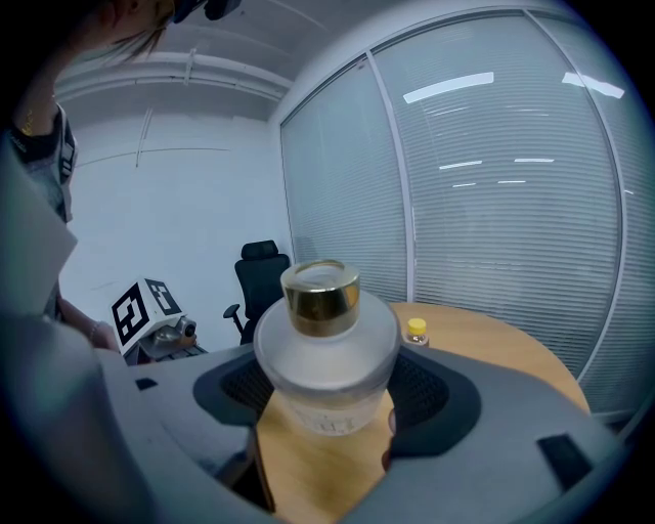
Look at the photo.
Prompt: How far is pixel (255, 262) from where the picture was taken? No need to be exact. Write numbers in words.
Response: One hundred thirty-five centimetres.

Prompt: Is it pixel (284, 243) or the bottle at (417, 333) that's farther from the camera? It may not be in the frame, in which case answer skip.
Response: Pixel (284, 243).

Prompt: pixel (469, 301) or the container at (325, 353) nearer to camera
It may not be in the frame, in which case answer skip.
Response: The container at (325, 353).

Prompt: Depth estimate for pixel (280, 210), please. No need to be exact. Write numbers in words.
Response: One hundred forty-four centimetres.

